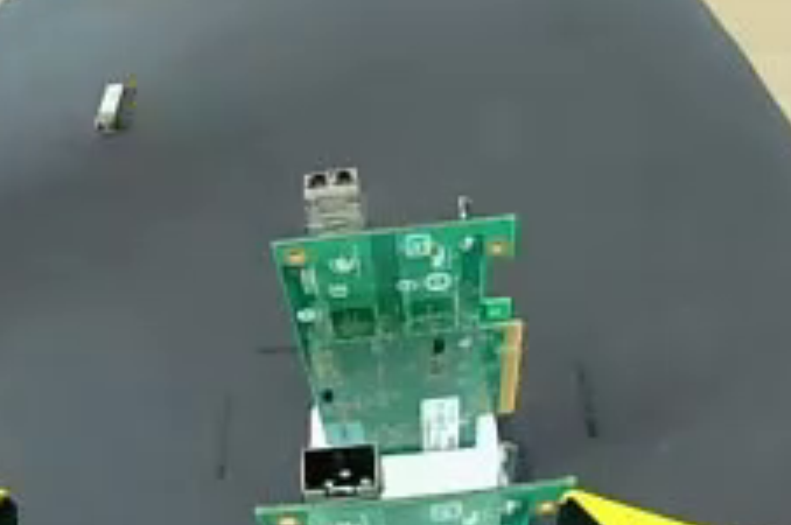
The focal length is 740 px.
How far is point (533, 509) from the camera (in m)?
0.15
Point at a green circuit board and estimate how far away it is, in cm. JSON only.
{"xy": [411, 355], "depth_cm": 23.0}
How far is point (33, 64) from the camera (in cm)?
61.0
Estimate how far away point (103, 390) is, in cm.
35.5
